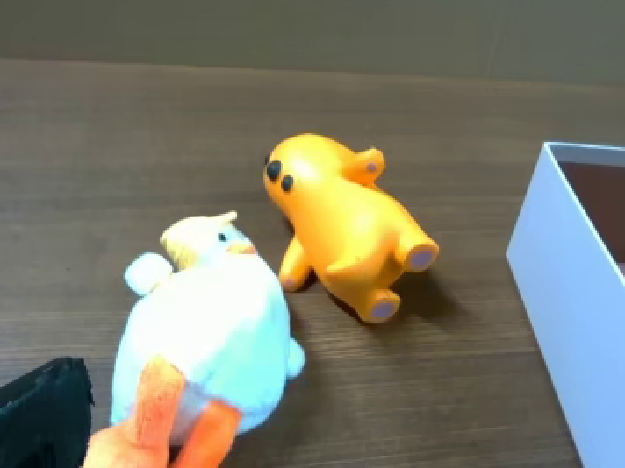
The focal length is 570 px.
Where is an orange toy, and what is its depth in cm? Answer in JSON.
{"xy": [359, 242], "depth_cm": 30.6}
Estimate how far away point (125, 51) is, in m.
0.573
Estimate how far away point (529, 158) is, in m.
0.515
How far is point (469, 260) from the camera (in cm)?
38.8
